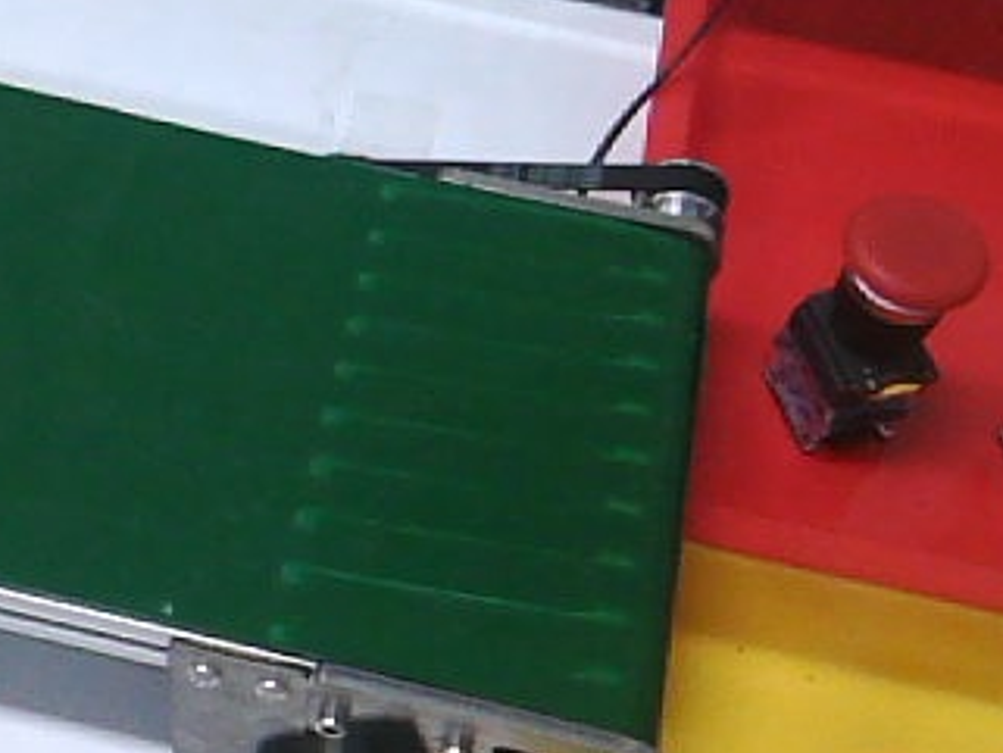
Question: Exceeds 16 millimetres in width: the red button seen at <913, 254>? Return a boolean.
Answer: true

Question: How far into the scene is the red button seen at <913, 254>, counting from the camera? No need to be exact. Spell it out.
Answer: four hundred seven millimetres

